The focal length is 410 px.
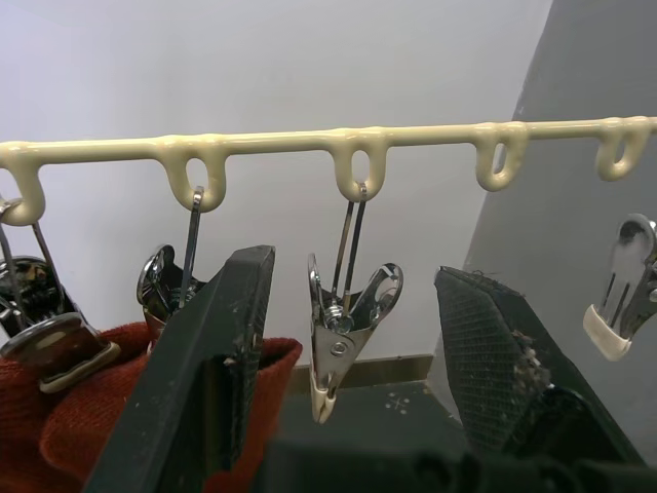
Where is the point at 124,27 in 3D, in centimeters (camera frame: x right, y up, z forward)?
(-23.4, 25.0, 45.9)

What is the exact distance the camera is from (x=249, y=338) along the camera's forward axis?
0.068m

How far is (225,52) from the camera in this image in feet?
1.635

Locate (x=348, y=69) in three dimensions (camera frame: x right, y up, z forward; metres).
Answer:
(0.027, 0.237, 0.545)

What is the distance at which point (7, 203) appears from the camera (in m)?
0.137

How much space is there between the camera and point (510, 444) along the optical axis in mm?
68

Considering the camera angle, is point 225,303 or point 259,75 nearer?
point 225,303

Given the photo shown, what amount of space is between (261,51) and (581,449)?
0.540 meters

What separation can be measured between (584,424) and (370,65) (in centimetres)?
56.0

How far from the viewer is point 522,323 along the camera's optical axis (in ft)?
0.243

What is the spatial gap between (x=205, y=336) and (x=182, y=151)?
0.081m

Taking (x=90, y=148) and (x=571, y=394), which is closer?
(x=571, y=394)

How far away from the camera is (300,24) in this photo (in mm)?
506

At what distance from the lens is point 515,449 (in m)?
0.068

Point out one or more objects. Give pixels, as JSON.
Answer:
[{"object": "free clip", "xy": [345, 344]}]

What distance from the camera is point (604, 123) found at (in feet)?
0.534

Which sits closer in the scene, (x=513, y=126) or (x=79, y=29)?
(x=513, y=126)

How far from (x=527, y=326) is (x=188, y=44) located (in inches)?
20.73
